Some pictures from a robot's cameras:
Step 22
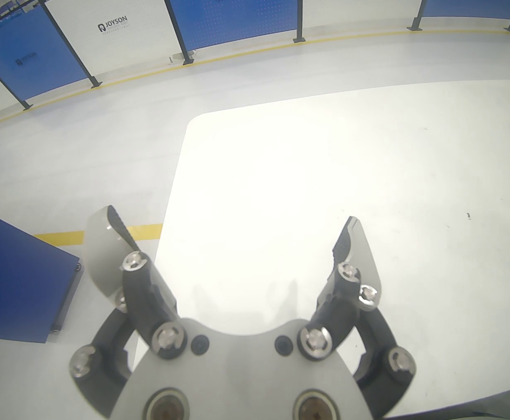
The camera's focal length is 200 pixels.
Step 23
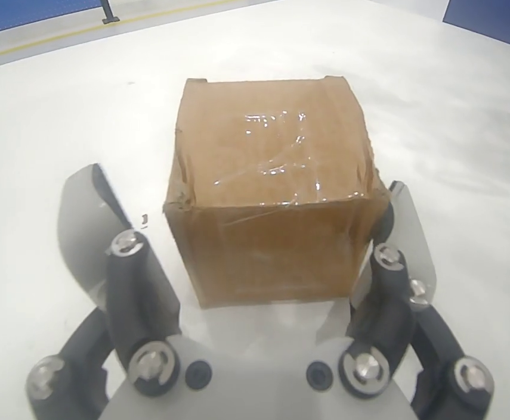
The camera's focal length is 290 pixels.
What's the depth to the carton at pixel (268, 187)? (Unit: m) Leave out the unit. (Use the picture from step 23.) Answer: 0.1
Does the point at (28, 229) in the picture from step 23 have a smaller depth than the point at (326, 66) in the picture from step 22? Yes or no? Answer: yes
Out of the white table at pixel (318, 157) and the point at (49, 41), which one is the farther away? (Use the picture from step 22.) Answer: point at (49, 41)
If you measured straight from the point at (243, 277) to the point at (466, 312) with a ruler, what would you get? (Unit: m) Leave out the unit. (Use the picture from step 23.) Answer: 0.1
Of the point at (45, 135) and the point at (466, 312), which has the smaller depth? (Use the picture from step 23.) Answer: point at (466, 312)
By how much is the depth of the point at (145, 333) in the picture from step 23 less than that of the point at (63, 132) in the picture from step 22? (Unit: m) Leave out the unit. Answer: 2.1
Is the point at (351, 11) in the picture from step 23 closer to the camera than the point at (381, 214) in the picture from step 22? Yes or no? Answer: no
